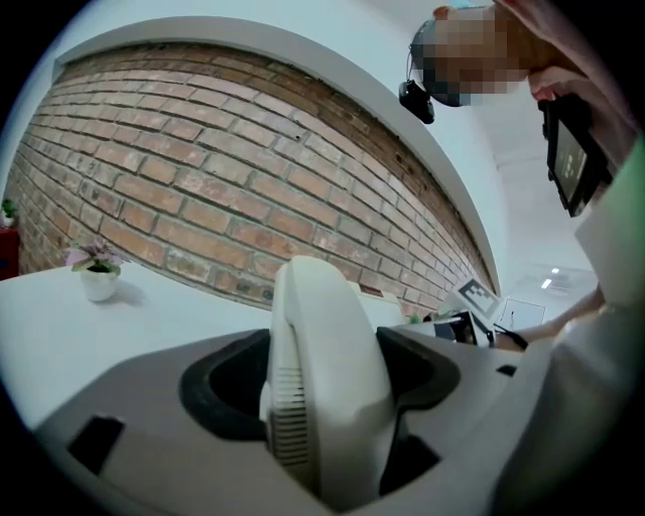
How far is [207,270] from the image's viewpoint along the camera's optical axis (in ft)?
0.914

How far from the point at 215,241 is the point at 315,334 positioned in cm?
32.0

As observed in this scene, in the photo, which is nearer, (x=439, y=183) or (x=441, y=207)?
(x=439, y=183)

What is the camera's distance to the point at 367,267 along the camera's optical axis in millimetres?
445

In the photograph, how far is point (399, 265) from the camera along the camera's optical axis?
0.505m

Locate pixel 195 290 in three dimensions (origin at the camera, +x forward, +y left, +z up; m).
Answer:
(0.262, 0.272, -0.072)

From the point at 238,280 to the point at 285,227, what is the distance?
0.161 meters

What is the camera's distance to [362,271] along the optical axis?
0.438m

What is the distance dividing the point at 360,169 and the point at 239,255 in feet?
1.325

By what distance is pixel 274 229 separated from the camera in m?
0.332

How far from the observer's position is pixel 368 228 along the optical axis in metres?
0.436

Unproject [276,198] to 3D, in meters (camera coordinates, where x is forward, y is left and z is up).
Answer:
(0.328, 0.107, 0.135)

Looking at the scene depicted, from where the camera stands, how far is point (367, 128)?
0.413 meters

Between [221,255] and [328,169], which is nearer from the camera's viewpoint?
[221,255]

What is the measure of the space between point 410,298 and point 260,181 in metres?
0.646

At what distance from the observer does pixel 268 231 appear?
32.7 cm

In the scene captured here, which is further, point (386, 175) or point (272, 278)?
point (386, 175)
